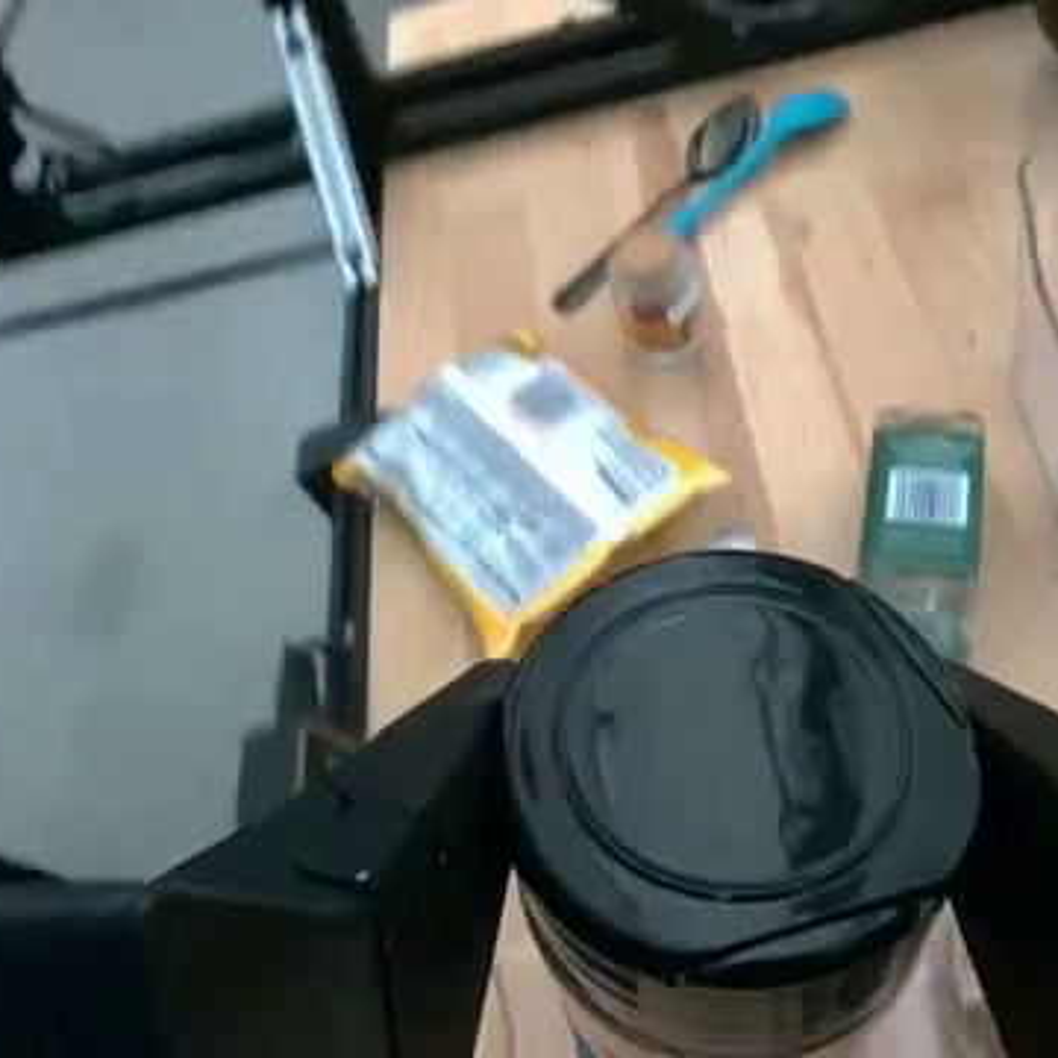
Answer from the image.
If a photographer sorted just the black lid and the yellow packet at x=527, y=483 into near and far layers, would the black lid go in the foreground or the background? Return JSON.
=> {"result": "the foreground"}
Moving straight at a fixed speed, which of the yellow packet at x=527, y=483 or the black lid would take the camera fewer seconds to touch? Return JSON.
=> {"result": "the black lid"}
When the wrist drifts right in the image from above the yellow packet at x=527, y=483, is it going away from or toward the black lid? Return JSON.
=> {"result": "toward"}
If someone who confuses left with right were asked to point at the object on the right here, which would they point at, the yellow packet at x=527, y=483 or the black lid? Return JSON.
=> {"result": "the yellow packet"}
